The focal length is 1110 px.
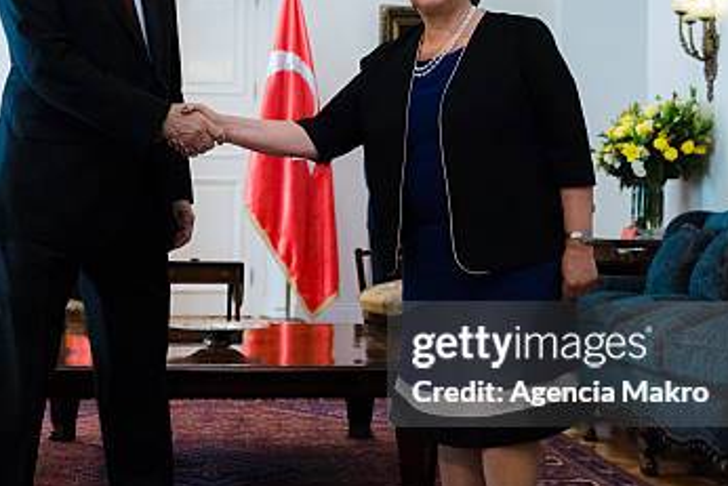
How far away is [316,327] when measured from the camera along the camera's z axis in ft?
13.3

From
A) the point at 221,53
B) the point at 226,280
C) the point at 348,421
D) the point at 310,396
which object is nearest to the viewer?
the point at 310,396

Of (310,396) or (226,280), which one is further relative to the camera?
(226,280)

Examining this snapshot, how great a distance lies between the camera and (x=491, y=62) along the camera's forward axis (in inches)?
76.6

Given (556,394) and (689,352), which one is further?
(689,352)

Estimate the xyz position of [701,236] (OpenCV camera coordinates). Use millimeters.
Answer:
(1288, -25, 4392)

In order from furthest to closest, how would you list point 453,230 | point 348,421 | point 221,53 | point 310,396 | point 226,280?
point 221,53 > point 226,280 > point 348,421 > point 310,396 > point 453,230

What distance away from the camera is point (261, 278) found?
792 centimetres

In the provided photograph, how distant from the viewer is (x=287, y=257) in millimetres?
6769

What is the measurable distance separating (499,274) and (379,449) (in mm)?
1899

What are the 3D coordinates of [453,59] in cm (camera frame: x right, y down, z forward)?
(16, -32, 199)

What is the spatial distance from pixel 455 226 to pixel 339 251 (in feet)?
18.0

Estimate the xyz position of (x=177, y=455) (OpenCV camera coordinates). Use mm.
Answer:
(-592, 676, 3520)

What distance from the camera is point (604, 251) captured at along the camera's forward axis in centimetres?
501

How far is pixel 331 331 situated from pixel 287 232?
9.45 ft

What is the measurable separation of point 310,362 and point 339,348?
40cm

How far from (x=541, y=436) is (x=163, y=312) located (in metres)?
0.76

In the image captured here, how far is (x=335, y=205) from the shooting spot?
24.1 ft

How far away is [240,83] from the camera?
8142mm

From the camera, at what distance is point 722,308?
11.3ft

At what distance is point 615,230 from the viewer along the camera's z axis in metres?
7.31

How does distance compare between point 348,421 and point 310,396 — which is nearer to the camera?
point 310,396

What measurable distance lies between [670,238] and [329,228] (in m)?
2.67
